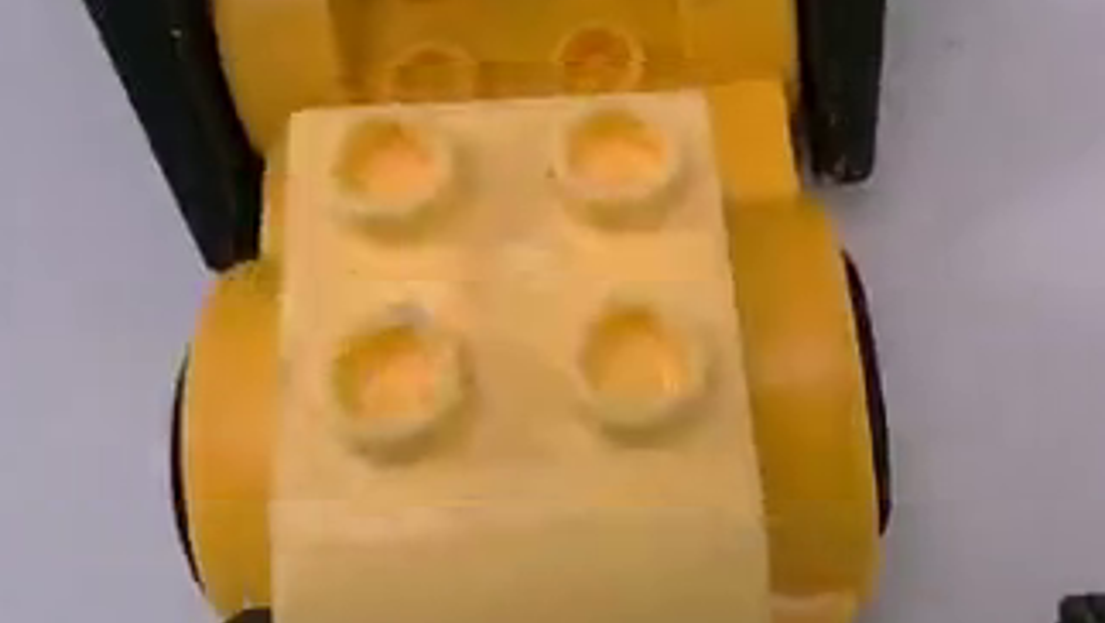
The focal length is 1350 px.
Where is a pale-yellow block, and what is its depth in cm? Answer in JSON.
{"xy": [518, 504], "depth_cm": 9.1}
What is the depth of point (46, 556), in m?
0.137
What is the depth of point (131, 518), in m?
0.138
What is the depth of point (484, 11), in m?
0.135
